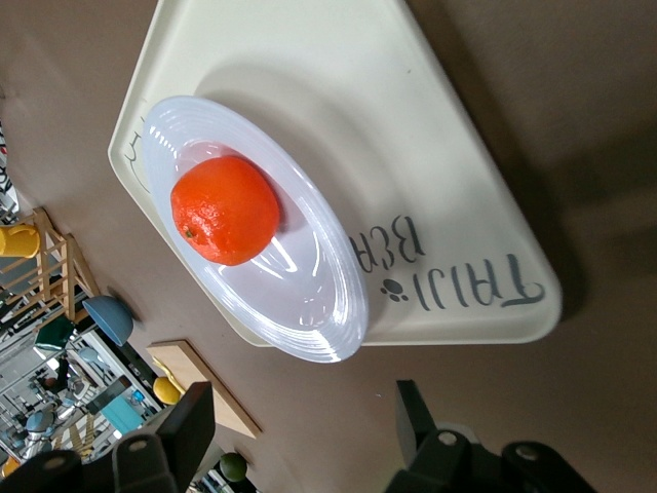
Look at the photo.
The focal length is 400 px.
**Question:** How far does the spot at [283, 64] lie from the point of view of this shot, in inches?
**Answer:** 8.5

**Question:** How far back from the lens is the spot at [575, 205], in inches?
**Answer:** 6.5

**Question:** I need the actual distance from the spot at [485, 209] to the spot at [344, 446], not the on-screen one. Answer in inches.
**Answer:** 16.9

**Question:** how much farther is the spot at [279, 62] compared to the spot at [549, 125]
Answer in inches.
**Answer:** 2.4

**Question:** Estimate how far from the lens the spot at [344, 446] is. Answer in inches.
**Answer:** 20.2

